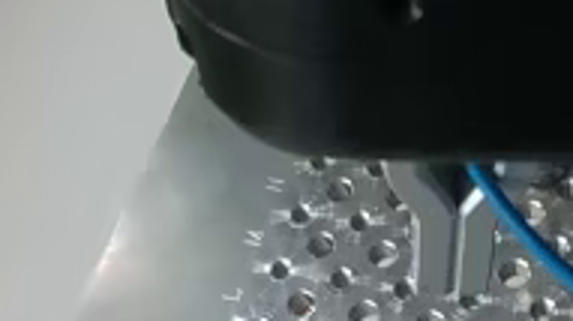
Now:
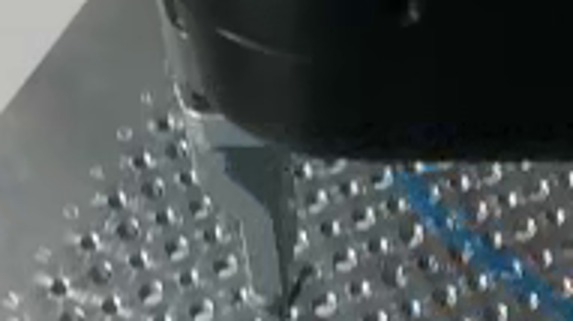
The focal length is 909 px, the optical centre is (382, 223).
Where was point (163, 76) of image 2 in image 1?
hidden
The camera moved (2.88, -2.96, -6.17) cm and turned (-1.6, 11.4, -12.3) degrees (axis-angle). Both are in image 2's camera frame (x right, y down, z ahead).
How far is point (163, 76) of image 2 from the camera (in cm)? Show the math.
Match in image 1: hidden, so can't triangulate
Depth ≈ 38.4 cm
